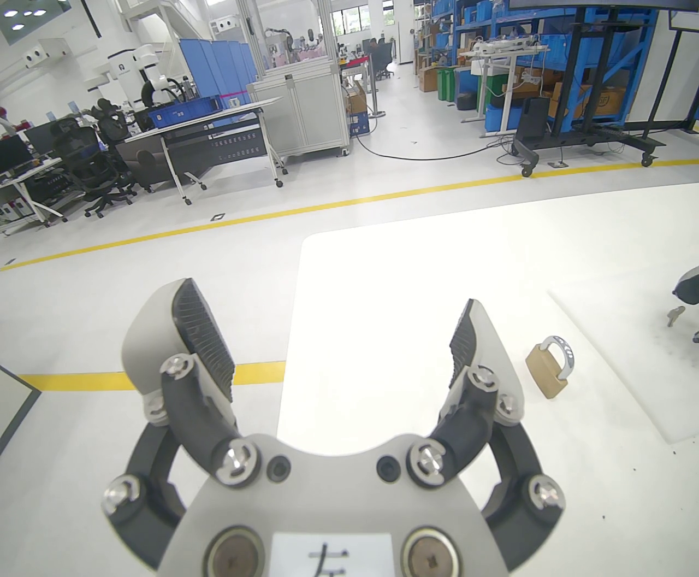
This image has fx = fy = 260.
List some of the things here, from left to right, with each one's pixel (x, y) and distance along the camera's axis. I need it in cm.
- black office chair: [92, 170], 332.3 cm
- blue plastic bin: [179, 113], 239.7 cm
- cardboard box: [356, 102], 358.4 cm
- white folding table: [377, 310], 36.6 cm
- black office chair: [382, 55], 572.9 cm
- cardboard box: [427, 78], 558.1 cm
- blue plastic bin: [441, 39], 538.9 cm
- blue plastic bin: [493, 115], 298.2 cm
- black rolling TV stand: [532, 135], 213.4 cm
- brass padlock: [550, 378], 24.3 cm

